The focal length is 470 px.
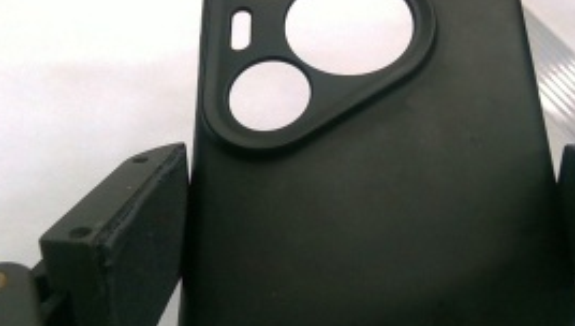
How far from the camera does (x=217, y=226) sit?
9.2 cm

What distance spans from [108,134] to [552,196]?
0.535ft

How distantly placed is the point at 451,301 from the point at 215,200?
49 mm

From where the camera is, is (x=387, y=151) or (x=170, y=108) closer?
(x=387, y=151)

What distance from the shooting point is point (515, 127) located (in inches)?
3.50

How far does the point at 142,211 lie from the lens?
0.249 ft

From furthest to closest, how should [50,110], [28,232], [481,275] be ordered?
[50,110] > [28,232] > [481,275]

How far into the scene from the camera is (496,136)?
8.9 centimetres

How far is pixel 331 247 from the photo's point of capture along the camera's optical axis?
8.7 centimetres

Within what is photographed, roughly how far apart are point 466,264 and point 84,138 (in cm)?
15.5

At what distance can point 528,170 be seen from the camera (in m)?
0.085

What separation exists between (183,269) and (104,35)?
16.8 centimetres

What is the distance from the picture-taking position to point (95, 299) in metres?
0.067

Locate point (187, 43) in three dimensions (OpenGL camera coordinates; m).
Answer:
(-0.049, 0.059, -0.237)

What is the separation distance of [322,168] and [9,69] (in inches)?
6.52

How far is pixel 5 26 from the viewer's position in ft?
0.695

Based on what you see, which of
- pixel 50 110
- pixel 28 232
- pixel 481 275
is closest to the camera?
pixel 481 275

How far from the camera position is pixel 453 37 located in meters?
0.097

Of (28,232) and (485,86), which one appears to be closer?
(485,86)

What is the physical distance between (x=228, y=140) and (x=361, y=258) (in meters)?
0.034

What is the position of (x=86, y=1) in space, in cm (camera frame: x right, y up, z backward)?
(-9.8, 7.9, -23.6)

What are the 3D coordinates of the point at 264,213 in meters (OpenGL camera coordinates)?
(-0.004, -0.010, -0.090)

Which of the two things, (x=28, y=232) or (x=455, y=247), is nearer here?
(x=455, y=247)
